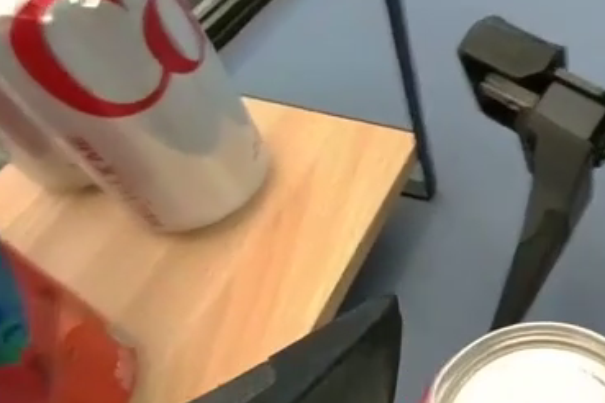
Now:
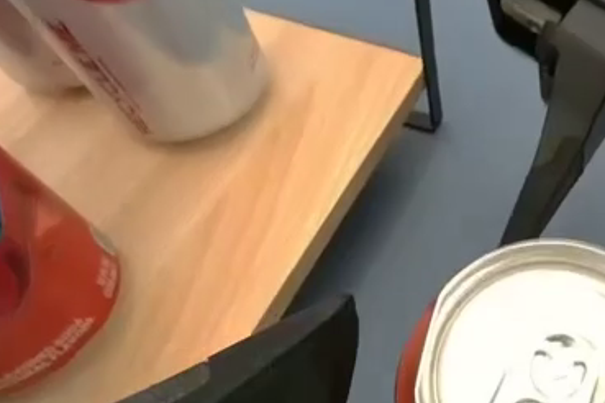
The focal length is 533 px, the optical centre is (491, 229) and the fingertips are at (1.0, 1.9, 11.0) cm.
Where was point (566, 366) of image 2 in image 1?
out of view
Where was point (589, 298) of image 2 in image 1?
[575, 375]
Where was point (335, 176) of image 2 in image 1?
[337, 254]
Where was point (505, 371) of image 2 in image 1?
out of view
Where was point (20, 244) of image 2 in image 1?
[44, 349]
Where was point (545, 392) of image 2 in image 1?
out of view
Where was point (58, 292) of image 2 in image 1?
[79, 389]
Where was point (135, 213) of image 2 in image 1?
[147, 304]
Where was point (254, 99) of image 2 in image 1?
[258, 185]
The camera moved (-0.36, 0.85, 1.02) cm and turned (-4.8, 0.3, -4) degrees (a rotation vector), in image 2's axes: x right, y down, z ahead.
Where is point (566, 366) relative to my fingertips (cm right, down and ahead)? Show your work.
Match in image 1: out of view, so can't triangulate
Estimated depth ≈ 10.0 cm
Right of the camera = (x - centre x) × depth / focal length = (566 - 491) × 10.0 / 533 = 1.4 cm
Down from the camera = (y - centre y) × depth / focal length = (366 - 229) × 10.0 / 533 = 2.6 cm
From the fingertips = (right, down, depth) - fingertips = (1.4, 2.6, 10.0) - (1.0, 1.9, 11.0) = (0.4, 0.7, -1.0) cm
Is that point where the fingertips would close? yes
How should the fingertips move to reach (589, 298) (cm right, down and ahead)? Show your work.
Match in image 1: (575, 375)
Lens distortion: small
Without the rotation = (575, 375) rotated by (4.8, -0.3, 4) degrees = (562, 333)
Disparity in y = 333 - 298 = 35 px
Pixels from centre = 333 - 229 = 104 px
Depth = (focal length × move down - pixels from centre × move ahead) / disparity = (533 × 0.85 - 104 × 1.02) / 35 = (453.05 - 106.08) / 35 = 346.97 / 35 = 9.9 cm
Right of the camera = (x - centre x) × depth / focal length = (589 - 491) × 9.9 / 533 = 1.8 cm
Down from the camera = (y - centre y) × depth / focal length = (298 - 229) × 9.9 / 533 = 1.3 cm
From the fingertips = (right, down, depth) - fingertips = (1.8, 1.3, 9.9) - (1.0, 1.9, 11.0) = (0.8, -0.6, -1.1) cm
Is that point where the fingertips would close? yes
